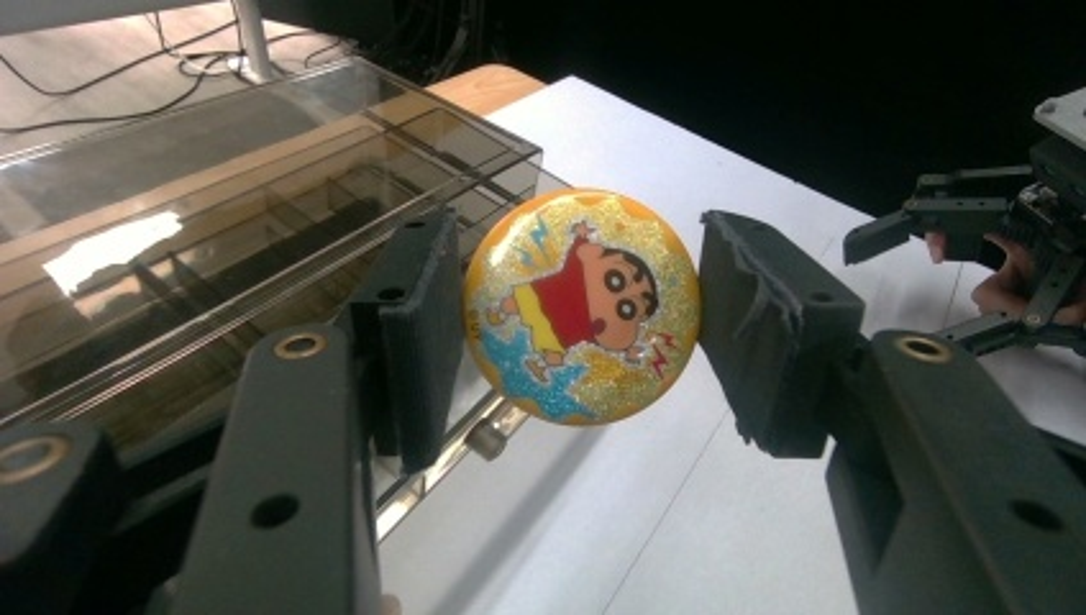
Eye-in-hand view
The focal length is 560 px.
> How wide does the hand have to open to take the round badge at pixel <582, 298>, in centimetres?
about 4.0 cm
